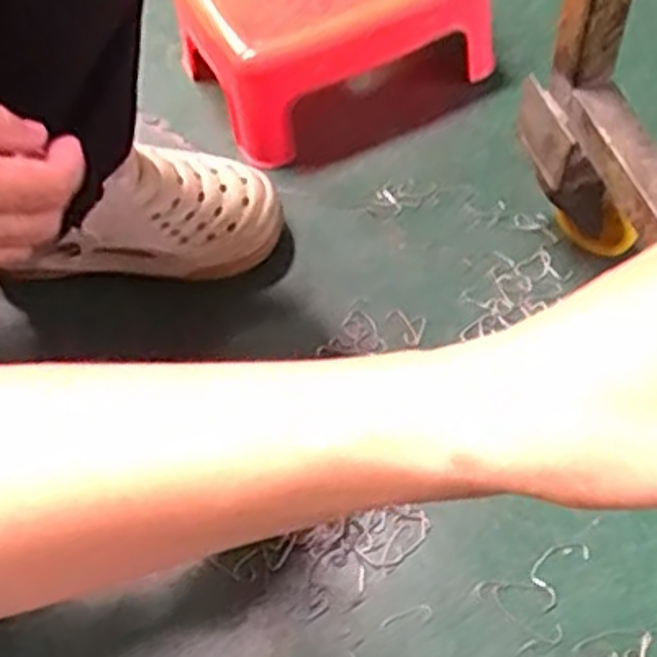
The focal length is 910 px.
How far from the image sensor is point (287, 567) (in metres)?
0.613

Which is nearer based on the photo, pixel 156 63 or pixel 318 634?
pixel 318 634

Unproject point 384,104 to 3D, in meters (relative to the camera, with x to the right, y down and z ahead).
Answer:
(0.052, -0.204, 0.855)

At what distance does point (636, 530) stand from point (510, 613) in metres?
0.107

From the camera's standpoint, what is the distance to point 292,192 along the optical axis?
0.779 metres

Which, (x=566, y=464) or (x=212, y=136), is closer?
(x=566, y=464)

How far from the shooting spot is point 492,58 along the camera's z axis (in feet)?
2.742

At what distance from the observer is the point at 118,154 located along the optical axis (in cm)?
64.4

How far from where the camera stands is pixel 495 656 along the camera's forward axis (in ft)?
1.879

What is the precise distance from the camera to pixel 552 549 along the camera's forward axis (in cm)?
60.6

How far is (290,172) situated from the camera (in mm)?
791

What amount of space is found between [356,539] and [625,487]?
43.7 cm

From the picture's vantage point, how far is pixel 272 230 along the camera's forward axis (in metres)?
0.720

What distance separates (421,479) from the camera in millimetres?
210

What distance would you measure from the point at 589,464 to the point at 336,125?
0.685 m

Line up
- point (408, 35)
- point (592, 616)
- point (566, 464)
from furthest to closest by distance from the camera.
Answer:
point (408, 35) > point (592, 616) > point (566, 464)

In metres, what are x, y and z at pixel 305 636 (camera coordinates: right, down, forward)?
(-0.015, 0.204, 0.588)

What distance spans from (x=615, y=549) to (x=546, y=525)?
4.9cm

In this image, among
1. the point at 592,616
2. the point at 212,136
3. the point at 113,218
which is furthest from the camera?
the point at 212,136

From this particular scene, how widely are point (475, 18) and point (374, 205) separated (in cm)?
18.0

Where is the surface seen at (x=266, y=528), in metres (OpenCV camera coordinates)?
(-0.016, 0.052, 0.233)

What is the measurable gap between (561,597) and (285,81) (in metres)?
0.442

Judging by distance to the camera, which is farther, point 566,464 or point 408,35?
point 408,35
